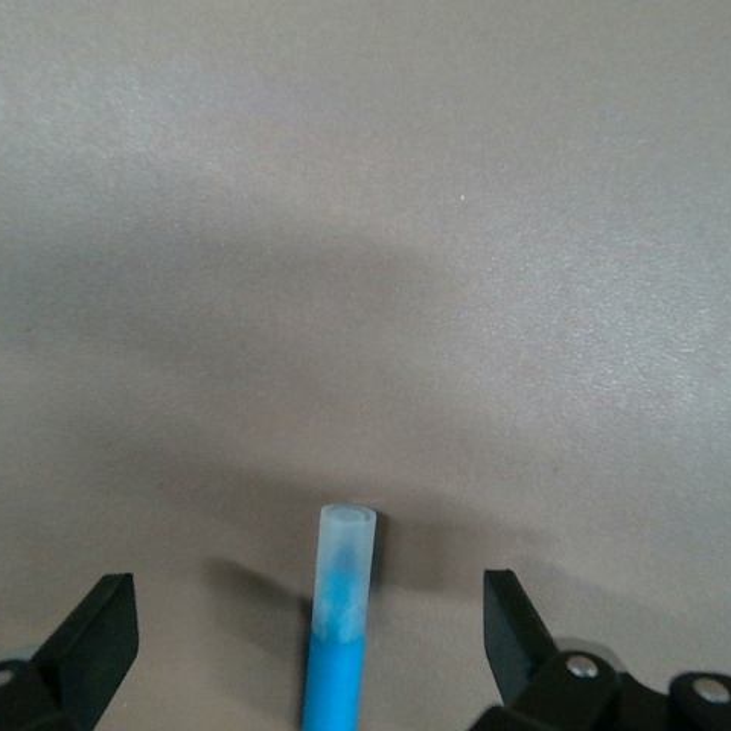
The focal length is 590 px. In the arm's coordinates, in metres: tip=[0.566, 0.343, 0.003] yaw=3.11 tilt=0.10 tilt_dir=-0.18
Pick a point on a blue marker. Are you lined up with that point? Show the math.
Blue marker: pixel (341, 657)
Going straight down, the gripper lands at: (310, 582)
Offset right in the image ~ 0.010 m
Offset up in the image ~ -0.019 m
Image right, in the arm's axes = (cos(yaw), sin(yaw)) = (cos(3.11), sin(3.11)) = (-1.000, 0.032)
Image up, in the arm's axes = (-sin(yaw), cos(yaw)) = (-0.032, -1.000)
Move = offset right * image right + offset up * image up = 0.010 * (-1.000, 0.032) + (-0.019) * (-0.032, -1.000) = (-0.009, 0.019) m
Goal = tip + move = (0.566, 0.343) + (-0.009, 0.019) = (0.557, 0.362) m
Distance to move = sqrt((-0.009)**2 + 0.019**2) = 0.021 m
Lined up (within 0.02 m)? 0.021 >= 0.02, so no
